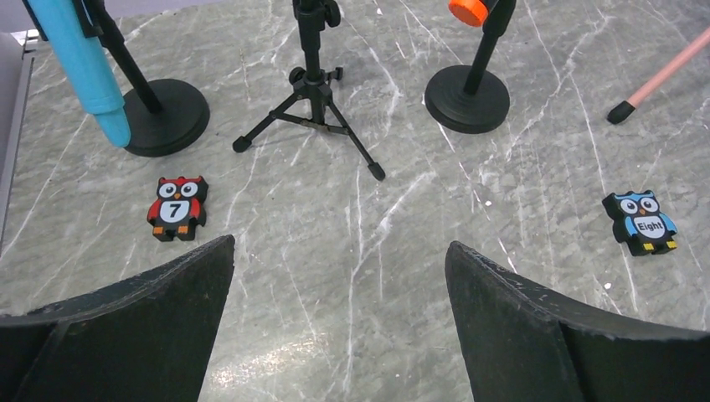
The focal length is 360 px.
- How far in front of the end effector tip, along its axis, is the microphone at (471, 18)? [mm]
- The microphone at (471, 18) is 218 mm ahead.
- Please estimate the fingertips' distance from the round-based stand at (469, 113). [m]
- The round-based stand at (469, 113) is 0.361 m away.
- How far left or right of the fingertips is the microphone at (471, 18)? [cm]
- 9.9 cm right.
